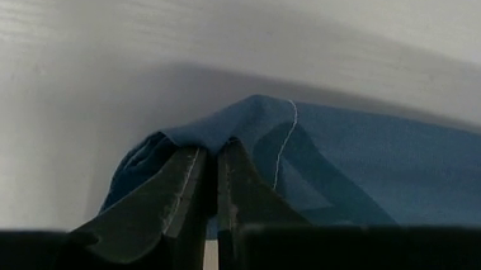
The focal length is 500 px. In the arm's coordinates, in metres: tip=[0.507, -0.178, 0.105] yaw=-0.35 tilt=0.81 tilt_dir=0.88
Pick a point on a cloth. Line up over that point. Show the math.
Cloth: pixel (344, 165)
Where the gripper would land: (164, 105)
Error right in the image ~ 0.089 m
Error up in the image ~ -0.034 m
Image right, in the arm's axes = (cos(yaw), sin(yaw)) = (cos(-0.35), sin(-0.35)) = (0.939, -0.343)
Image up, in the arm's axes = (-sin(yaw), cos(yaw)) = (0.343, 0.939)
Move = error right * image right + error up * image up = 0.089 * (0.939, -0.343) + (-0.034) * (0.343, 0.939) = (0.072, -0.062) m
Target = tip + move = (0.507, -0.178) + (0.072, -0.062) = (0.579, -0.240) m
Length of the move = sqrt(0.072**2 + (-0.062)**2) = 0.095 m
Lined up before the move (within 0.02 m)? 0.095 >= 0.02, so no
